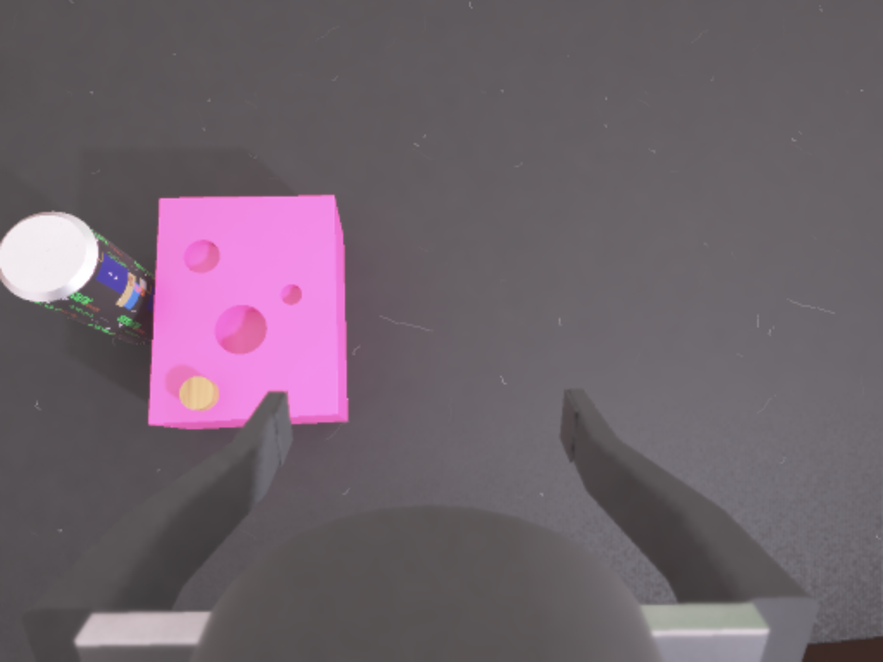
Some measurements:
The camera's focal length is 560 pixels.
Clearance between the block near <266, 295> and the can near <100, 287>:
1.0 cm
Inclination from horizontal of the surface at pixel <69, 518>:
0 degrees
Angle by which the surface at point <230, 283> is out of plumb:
90 degrees
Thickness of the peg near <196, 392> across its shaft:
2.0 cm
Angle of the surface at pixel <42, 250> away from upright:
90 degrees
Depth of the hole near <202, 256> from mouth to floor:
0.9 cm
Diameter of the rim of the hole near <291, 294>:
1.4 cm
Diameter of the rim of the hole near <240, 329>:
3.3 cm
